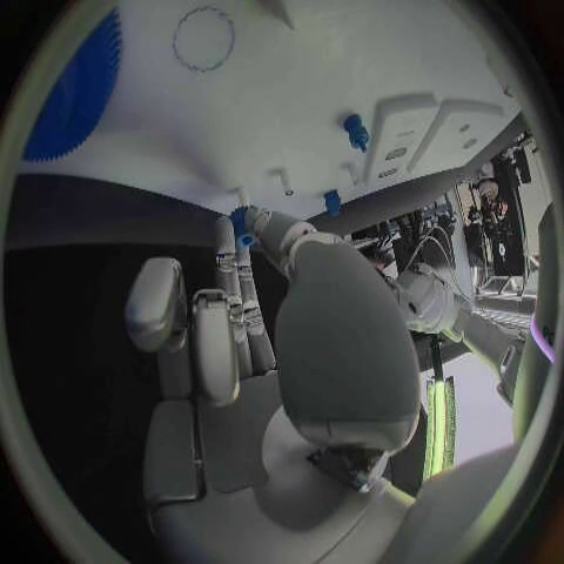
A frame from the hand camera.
- The spot at x=199, y=181 — depth? Roughly is fine.
- Roughly 10 cm from the viewpoint.
- Figure out whether the spot at x=306, y=180 or the spot at x=199, y=185 is nearer the camera.
- The spot at x=199, y=185 is closest.
- Estimate the distance between the camera and the spot at x=256, y=145. Roughly is fine.
- I'd estimate 9 cm.
- Give me the direct distance from the spot at x=199, y=181 to the spot at x=306, y=180. Roughly is fine.
- It comes to 10 cm.
- In this picture, how far from the camera is the spot at x=293, y=149? Roughly is fine.
- Somewhere near 11 cm.
